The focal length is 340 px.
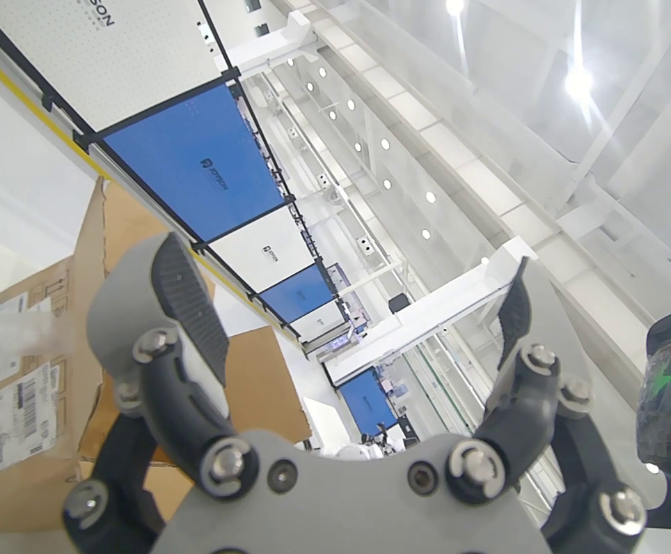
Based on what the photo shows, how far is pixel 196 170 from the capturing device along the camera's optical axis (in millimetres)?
2765

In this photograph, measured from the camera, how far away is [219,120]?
2.469m

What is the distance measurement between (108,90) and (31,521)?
2.475 metres

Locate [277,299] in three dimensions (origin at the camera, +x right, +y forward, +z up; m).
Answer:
(-0.873, 5.173, -0.344)

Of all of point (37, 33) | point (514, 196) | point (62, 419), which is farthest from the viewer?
point (514, 196)

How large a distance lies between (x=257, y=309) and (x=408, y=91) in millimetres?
4945

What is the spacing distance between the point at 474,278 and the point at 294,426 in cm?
618.2

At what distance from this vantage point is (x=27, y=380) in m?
0.327

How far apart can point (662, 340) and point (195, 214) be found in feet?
10.981

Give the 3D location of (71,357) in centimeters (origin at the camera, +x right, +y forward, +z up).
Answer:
(-25.4, 32.9, -7.8)

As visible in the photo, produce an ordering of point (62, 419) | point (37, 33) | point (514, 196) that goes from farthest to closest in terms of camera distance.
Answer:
point (514, 196) → point (37, 33) → point (62, 419)

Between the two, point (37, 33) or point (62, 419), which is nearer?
point (62, 419)

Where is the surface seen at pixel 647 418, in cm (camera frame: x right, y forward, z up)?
(40.3, 40.6, -18.7)

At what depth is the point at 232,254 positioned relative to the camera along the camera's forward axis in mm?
3922

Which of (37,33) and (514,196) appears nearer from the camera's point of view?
(37,33)

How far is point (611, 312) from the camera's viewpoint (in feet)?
15.196

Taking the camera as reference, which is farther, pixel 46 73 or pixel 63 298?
pixel 46 73

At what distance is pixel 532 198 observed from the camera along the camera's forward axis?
17.595 feet

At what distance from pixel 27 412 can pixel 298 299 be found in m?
5.149

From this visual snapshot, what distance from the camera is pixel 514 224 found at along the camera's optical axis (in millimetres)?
5308

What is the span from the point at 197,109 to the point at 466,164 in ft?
15.612

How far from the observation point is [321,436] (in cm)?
189.9

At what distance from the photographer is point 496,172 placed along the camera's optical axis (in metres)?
5.582
